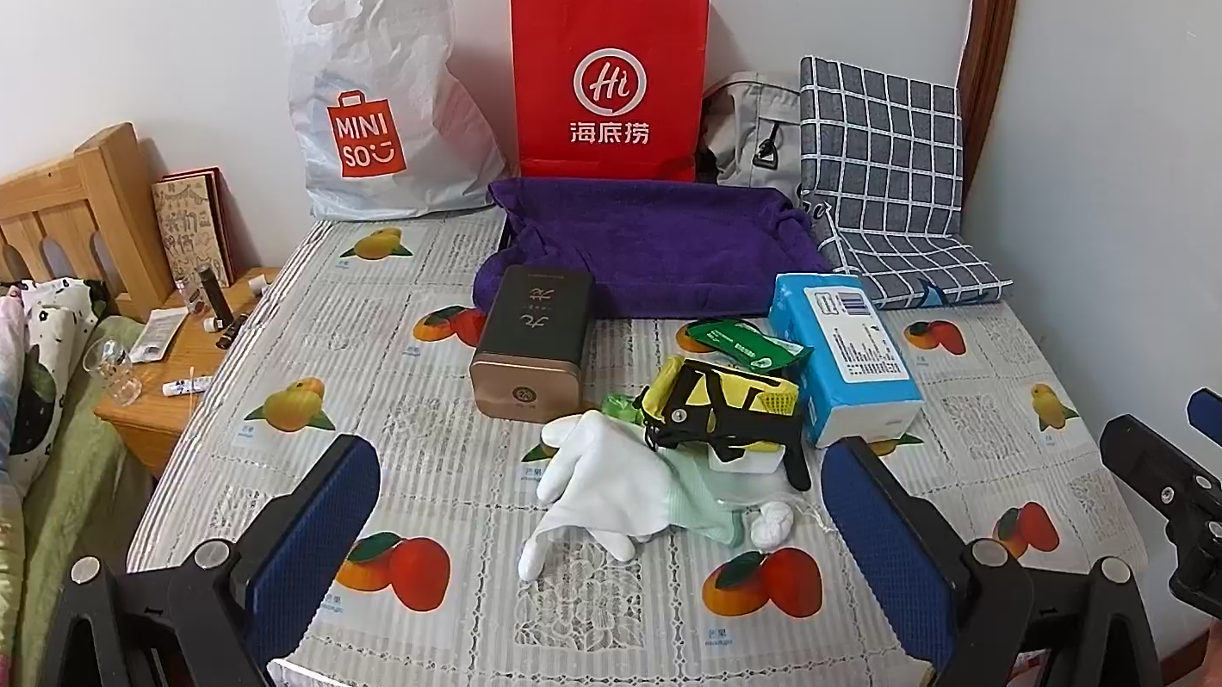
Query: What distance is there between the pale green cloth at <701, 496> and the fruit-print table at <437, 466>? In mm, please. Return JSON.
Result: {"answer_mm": 191}
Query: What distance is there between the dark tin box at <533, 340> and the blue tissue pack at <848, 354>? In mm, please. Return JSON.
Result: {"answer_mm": 248}
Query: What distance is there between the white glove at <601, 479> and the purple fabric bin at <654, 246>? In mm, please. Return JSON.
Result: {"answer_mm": 322}
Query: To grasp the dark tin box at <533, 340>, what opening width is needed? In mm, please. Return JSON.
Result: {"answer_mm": 77}
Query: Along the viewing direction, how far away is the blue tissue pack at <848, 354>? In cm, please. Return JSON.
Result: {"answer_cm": 38.9}
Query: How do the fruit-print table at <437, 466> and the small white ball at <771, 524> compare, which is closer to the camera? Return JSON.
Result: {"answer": "small white ball"}
